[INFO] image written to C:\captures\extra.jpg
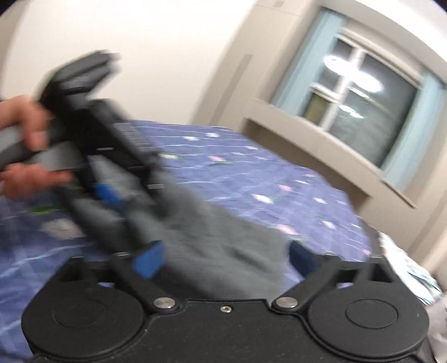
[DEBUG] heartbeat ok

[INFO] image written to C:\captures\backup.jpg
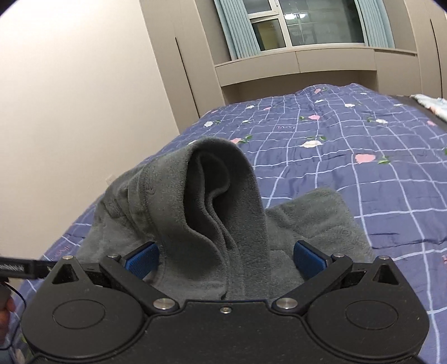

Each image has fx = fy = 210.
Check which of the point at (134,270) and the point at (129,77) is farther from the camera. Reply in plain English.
I think the point at (129,77).
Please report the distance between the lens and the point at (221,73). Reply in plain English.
About 1.62 metres.
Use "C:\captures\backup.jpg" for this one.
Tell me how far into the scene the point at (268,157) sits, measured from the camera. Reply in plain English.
It's 0.43 metres away.
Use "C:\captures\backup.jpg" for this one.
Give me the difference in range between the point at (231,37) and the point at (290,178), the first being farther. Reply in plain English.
by 1.39 metres
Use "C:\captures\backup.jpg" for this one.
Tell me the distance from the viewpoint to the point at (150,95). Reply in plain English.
The camera is 1.64 metres from the point at (150,95).
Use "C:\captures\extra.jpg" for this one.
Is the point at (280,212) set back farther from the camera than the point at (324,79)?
No.
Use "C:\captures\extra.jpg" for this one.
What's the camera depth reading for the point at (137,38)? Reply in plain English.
Somewhere near 1.02 metres.
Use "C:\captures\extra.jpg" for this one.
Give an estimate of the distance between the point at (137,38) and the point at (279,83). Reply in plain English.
That's roughly 1.61 metres.
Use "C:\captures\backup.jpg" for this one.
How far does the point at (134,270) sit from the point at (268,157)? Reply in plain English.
Close to 0.38 metres.
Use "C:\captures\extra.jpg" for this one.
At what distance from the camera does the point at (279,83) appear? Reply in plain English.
About 2.07 metres from the camera.
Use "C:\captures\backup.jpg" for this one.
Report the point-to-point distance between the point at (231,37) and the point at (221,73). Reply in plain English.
It's about 0.58 metres.
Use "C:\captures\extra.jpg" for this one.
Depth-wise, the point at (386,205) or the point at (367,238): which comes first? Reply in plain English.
The point at (367,238) is closer.
